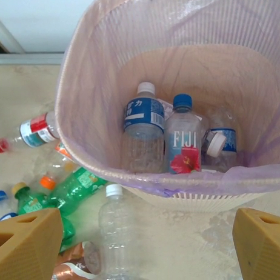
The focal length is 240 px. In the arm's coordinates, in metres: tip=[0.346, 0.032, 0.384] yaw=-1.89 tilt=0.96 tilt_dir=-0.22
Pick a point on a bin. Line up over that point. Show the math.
Bin: pixel (74, 80)
Going straight down, the gripper lands at: (177, 249)
Offset right in the picture ≈ -0.086 m
Offset up in the picture ≈ 0.145 m
Picture right, in the arm's axes = (cos(yaw), sin(yaw)) = (cos(-1.89), sin(-1.89)) = (-0.314, -0.949)
Picture up, in the arm's axes = (-sin(yaw), cos(yaw)) = (0.949, -0.314)
Move = offset right * picture right + offset up * picture up = -0.086 * (-0.314, -0.949) + 0.145 * (0.949, -0.314) = (0.165, 0.036) m
Target = tip + move = (0.346, 0.032) + (0.165, 0.036) = (0.511, 0.068) m
Length of the move = sqrt(0.165^2 + 0.036^2) = 0.169 m
Lined up before the move (within 0.02 m)? 0.169 >= 0.02, so no
